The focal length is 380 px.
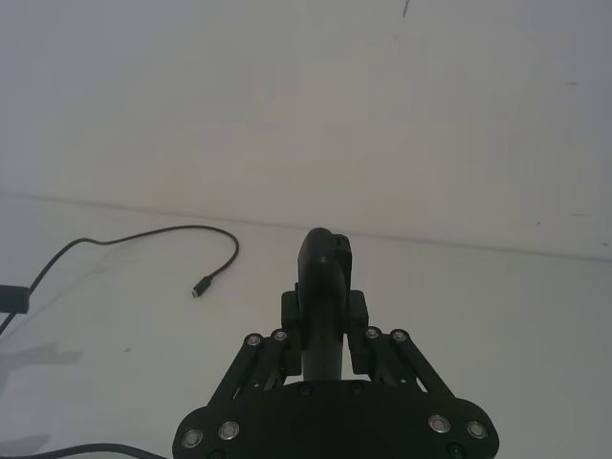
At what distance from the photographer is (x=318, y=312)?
0.490 feet

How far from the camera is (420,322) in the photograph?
354 millimetres

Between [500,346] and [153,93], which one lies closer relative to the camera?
[500,346]

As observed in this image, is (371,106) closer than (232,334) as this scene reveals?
No

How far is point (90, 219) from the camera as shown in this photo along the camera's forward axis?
50.1 centimetres

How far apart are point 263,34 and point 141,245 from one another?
28.8cm

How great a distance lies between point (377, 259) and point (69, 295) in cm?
32.4

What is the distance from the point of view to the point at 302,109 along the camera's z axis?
0.48 m

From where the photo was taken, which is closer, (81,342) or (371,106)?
(81,342)

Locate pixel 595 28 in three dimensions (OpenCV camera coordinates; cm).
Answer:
(31.2, -21.8, 40.4)

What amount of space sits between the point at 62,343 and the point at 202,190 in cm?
28.9

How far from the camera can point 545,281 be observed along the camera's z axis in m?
0.41

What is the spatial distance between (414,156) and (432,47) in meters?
0.13

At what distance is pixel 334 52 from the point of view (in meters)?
0.44

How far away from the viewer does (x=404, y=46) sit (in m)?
0.43

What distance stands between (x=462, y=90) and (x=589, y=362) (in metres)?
0.32

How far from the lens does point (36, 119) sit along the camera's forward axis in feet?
1.72

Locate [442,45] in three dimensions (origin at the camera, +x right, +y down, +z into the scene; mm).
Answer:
(155, -212, 430)

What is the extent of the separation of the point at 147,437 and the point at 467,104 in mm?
472

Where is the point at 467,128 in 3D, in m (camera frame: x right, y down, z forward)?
(0.202, -0.128, 0.474)

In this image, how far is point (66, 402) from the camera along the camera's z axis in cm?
27.0
